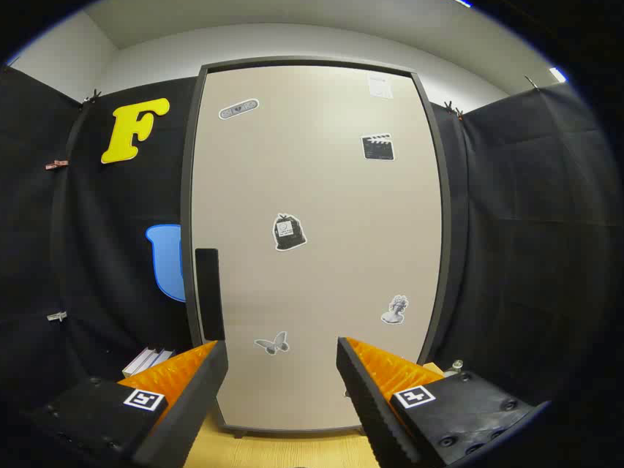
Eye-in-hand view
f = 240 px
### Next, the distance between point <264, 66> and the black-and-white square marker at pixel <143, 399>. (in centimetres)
Looks like 47.1 cm.

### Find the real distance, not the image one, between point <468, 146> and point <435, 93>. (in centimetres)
I'd say 39.7 cm.

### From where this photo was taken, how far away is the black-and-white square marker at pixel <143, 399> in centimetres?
5.1 cm.

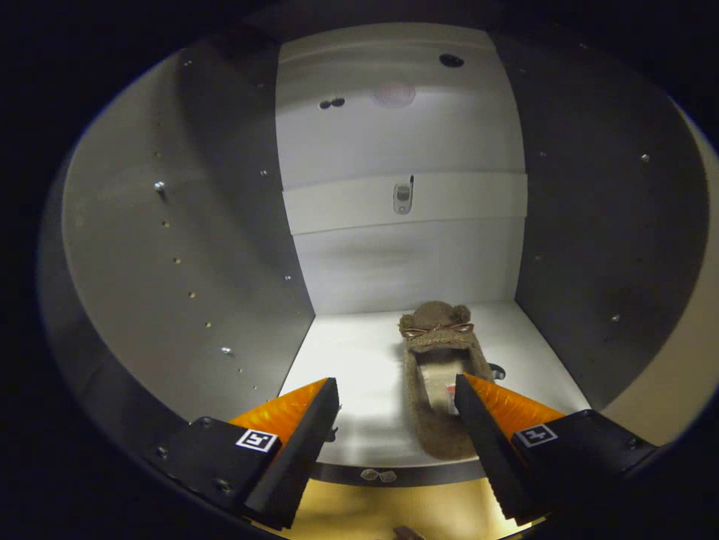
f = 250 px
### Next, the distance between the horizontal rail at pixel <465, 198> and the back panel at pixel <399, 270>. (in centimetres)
Looks like 15.1 cm.

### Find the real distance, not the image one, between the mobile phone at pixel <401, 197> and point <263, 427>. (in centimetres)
I'd say 31.2 cm.

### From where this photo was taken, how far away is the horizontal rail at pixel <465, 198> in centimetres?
29.5 cm.

